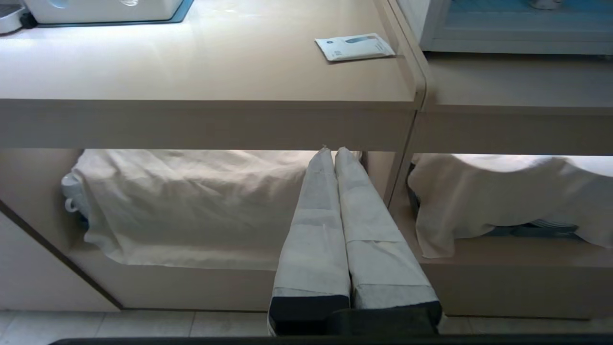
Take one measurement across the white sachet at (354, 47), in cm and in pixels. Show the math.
Physical span: about 12.2 cm
Edges: (322, 50), (388, 44)
Span in pixels = sqrt((388 - 322)^2 + (50 - 44)^2) = 66 px
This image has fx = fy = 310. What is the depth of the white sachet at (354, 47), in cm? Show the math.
Distance from the camera = focal length * physical span / span in pixels = 310 * 12.2 / 66 = 57.3 cm
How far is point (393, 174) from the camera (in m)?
0.572
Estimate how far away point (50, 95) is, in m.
0.462
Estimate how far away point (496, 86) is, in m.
0.475
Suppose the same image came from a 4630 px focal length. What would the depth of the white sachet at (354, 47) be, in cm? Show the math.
Distance from the camera = focal length * physical span / span in pixels = 4630 * 12.2 / 66 = 855.8 cm
